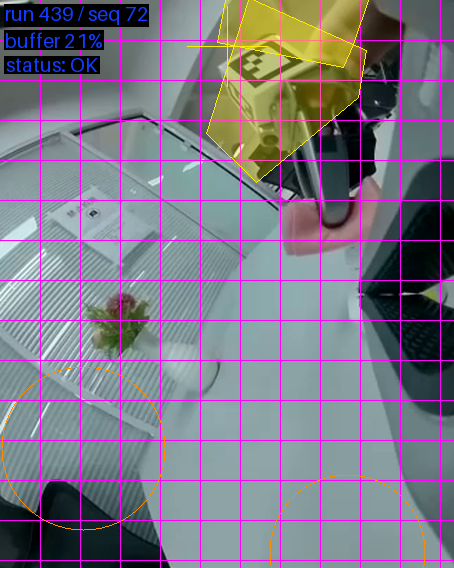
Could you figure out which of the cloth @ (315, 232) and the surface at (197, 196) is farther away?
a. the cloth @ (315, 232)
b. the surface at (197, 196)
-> b
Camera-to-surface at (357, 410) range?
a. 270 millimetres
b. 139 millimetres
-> b
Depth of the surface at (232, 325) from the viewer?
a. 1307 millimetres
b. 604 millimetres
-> b
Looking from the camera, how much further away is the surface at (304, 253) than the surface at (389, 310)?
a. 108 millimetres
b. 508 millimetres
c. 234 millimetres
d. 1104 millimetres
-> a
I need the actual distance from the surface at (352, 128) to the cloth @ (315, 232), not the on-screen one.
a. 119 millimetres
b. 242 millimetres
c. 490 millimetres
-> a
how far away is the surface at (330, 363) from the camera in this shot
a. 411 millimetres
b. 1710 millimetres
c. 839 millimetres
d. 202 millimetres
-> d
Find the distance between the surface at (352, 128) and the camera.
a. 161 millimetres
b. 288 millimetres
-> a
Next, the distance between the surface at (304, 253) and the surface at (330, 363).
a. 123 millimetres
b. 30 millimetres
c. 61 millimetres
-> a
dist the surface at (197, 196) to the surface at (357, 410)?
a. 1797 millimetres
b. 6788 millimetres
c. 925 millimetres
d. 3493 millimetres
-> a
